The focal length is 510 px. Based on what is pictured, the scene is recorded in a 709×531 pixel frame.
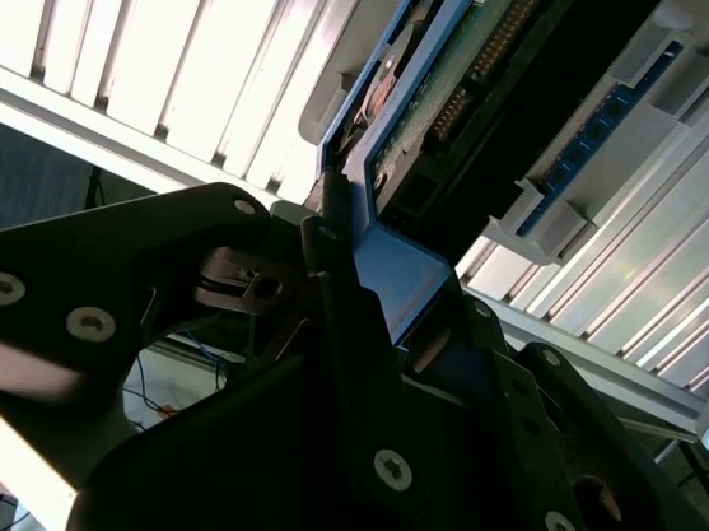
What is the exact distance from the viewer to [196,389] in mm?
1360

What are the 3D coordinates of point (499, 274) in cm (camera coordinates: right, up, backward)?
(10.9, -0.7, -38.1)

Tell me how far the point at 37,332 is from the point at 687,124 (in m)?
0.34

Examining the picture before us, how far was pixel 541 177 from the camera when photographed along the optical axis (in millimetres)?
331

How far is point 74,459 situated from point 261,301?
5.2 centimetres

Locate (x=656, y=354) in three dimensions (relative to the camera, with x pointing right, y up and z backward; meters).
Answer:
(0.251, -0.074, -0.424)

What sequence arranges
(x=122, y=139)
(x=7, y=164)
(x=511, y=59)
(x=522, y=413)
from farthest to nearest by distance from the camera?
(x=7, y=164)
(x=122, y=139)
(x=511, y=59)
(x=522, y=413)

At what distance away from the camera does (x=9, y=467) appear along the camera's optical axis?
6.5 cm

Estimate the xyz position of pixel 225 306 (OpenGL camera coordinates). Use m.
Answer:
(-0.027, -0.009, -0.107)

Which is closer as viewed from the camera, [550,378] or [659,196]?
[550,378]

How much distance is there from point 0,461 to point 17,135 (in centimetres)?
134.4

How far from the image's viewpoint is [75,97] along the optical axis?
0.31 metres

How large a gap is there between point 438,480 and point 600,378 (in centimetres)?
41.9

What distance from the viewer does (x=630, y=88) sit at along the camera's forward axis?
0.29 m

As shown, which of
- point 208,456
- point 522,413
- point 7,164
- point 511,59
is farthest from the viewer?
point 7,164

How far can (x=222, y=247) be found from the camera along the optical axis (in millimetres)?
102

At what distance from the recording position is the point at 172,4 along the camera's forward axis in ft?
0.93

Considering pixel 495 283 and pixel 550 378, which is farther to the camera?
pixel 495 283

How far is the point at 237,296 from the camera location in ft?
0.35

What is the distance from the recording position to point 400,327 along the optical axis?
0.450 ft

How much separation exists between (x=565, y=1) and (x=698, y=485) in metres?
1.93

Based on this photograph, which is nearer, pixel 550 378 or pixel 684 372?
pixel 550 378

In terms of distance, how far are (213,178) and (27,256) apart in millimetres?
278
